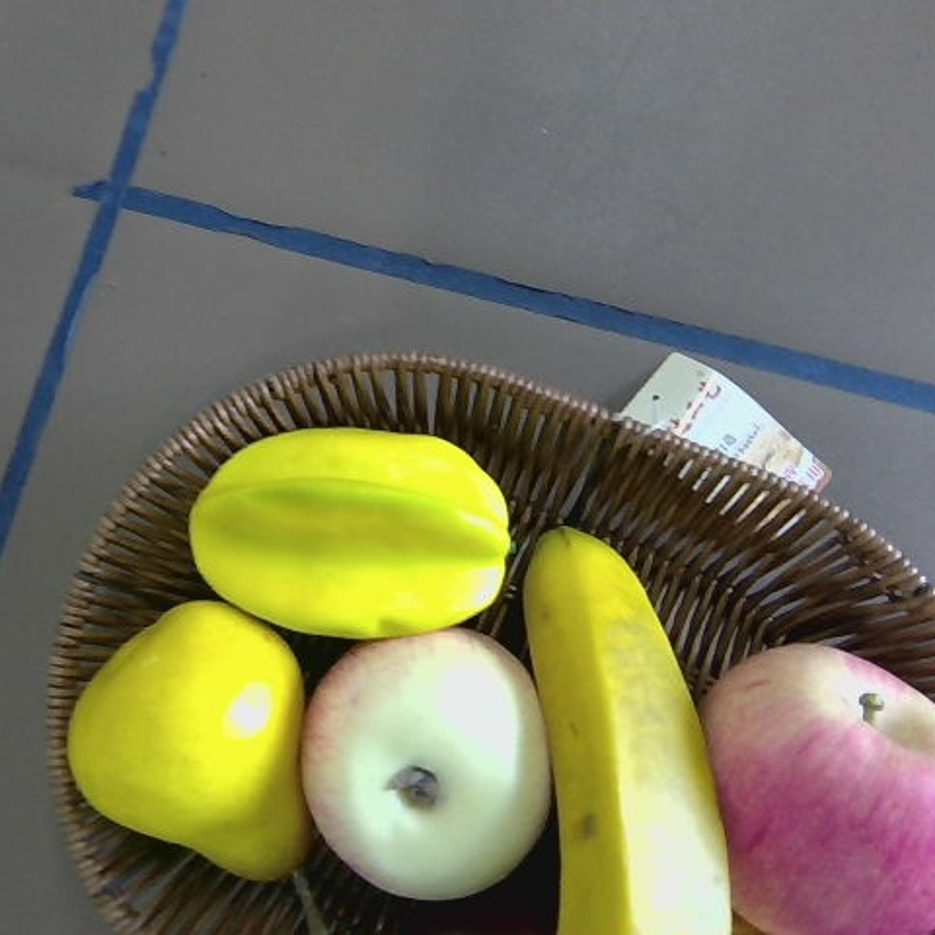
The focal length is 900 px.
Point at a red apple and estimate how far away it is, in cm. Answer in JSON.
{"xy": [423, 739], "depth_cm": 25.4}
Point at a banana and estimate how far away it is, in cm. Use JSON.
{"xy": [643, 858], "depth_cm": 22.6}
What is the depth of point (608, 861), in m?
0.228
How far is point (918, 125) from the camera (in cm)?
33.7
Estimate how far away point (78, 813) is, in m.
0.302
